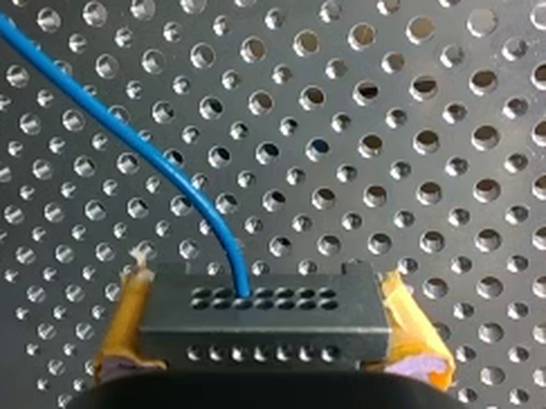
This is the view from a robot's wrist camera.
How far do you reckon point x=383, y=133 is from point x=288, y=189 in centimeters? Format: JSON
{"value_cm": 4.3}
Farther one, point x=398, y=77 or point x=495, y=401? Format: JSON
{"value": "point x=495, y=401"}
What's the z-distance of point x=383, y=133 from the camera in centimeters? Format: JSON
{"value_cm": 25.3}
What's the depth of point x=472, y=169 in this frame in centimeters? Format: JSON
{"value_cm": 25.1}
